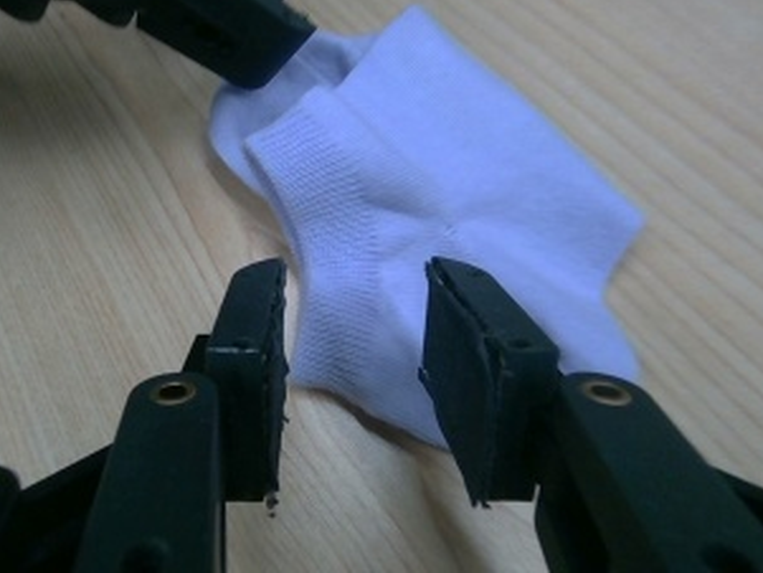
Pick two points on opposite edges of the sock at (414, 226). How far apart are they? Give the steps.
Actual span: about 7.5 cm
Opposite edges: (300, 266), (591, 167)
Span in the image = sqrt((591 - 300)^2 + (266 - 167)^2) = 307 px
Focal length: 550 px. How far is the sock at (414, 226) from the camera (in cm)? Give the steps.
Distance = focal length * actual span / span in the image = 550 * 7.5 / 307 = 13.4 cm
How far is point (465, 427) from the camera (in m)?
0.080
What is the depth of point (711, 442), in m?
0.113
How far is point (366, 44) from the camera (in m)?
0.153
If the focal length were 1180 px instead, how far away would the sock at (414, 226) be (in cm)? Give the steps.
Distance = focal length * actual span / span in the image = 1180 * 7.5 / 307 = 28.8 cm
